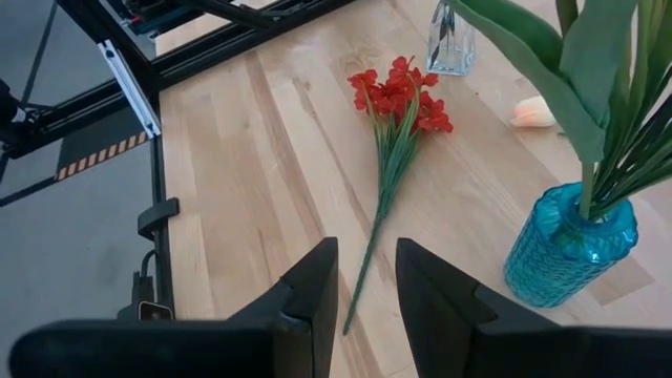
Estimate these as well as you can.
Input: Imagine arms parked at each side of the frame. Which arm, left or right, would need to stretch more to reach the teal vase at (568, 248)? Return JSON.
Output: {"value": "left"}
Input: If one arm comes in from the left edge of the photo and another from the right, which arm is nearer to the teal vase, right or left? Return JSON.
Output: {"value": "right"}
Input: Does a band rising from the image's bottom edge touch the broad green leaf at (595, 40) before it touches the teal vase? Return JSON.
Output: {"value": "no"}
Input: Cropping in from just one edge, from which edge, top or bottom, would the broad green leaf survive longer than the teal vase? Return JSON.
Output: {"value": "bottom"}
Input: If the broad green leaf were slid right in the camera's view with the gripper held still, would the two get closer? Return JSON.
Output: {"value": "no"}
